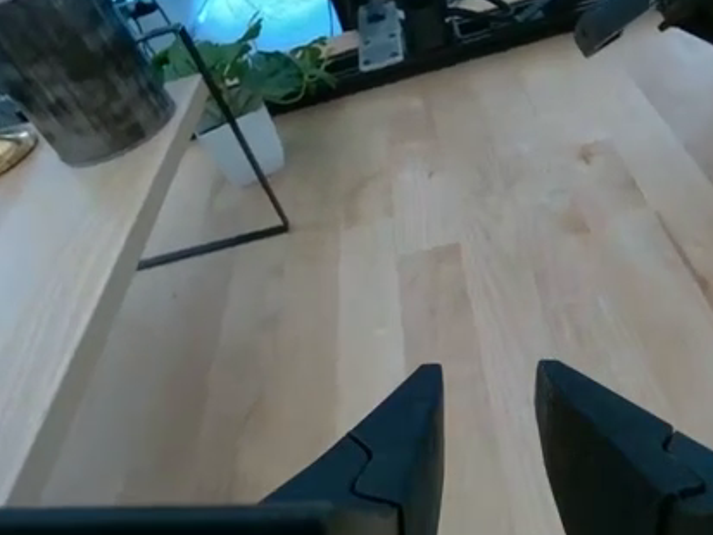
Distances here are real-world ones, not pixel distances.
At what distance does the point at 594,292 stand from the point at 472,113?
0.259 meters

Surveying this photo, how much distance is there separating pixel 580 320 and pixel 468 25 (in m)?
0.428

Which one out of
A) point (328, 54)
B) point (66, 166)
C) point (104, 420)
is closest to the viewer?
point (66, 166)

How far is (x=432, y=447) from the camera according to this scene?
7.7 centimetres

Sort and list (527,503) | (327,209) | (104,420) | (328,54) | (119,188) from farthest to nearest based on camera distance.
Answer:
1. (328,54)
2. (327,209)
3. (104,420)
4. (119,188)
5. (527,503)

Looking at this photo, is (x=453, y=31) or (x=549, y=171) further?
(x=453, y=31)

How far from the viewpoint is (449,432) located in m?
0.315

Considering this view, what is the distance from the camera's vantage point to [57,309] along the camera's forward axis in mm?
257

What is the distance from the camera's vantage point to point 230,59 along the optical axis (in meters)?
0.507

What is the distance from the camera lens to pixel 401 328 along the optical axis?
0.380 metres

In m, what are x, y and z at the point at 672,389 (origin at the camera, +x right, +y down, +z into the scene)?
(0.172, 0.067, 0.283)

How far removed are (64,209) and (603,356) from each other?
0.311 metres

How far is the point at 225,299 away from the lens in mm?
465

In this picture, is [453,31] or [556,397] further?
[453,31]

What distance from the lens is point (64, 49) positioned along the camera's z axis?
0.312m

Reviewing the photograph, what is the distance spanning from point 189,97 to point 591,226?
0.287m

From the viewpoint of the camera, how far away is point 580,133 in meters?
0.461

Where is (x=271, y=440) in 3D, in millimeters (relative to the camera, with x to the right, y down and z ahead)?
(-52, 108, 354)

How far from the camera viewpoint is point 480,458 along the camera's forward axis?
297mm

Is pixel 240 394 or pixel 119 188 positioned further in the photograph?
pixel 240 394

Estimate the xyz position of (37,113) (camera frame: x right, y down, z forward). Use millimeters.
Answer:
(-173, -84, 333)

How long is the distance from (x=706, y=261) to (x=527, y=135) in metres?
0.204

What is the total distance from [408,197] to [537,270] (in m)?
0.146
